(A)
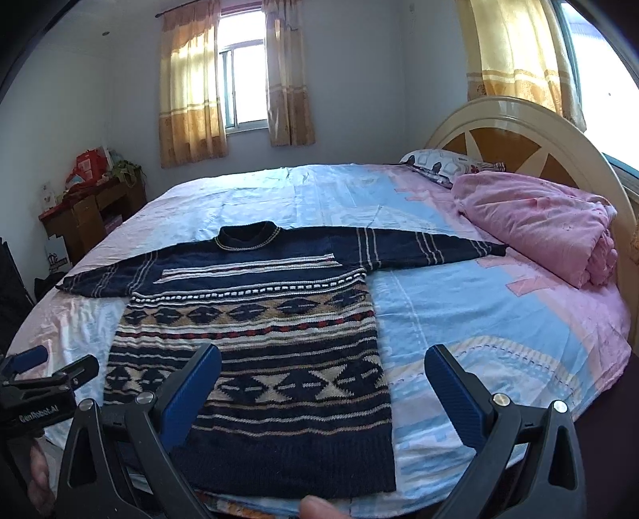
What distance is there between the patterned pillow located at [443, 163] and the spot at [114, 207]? That's roughly 2.75 m.
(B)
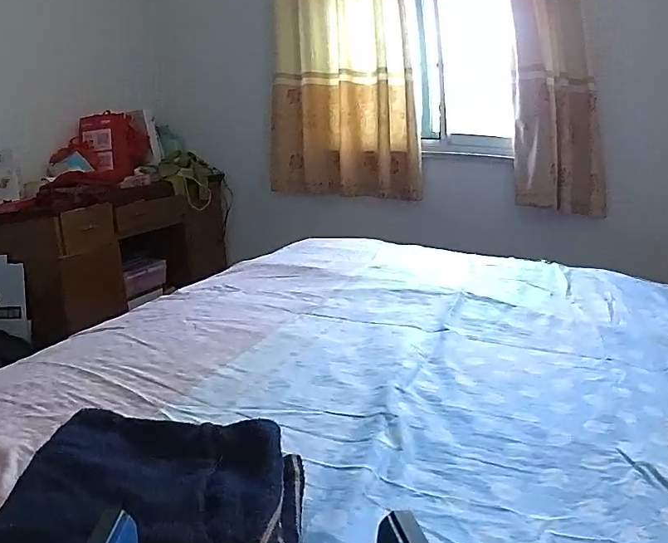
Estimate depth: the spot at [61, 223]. About 1.70 m.
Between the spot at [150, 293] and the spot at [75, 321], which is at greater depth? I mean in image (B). The spot at [150, 293], I'd say.
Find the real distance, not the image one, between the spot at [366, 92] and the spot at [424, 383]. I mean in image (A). Approximately 2.59 m.
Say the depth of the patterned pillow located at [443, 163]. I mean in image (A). 1.05 m or so.
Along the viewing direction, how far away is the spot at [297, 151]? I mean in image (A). Close to 2.17 m.
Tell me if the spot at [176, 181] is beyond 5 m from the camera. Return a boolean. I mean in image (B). False
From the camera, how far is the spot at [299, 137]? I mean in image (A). The depth is 2.03 m.
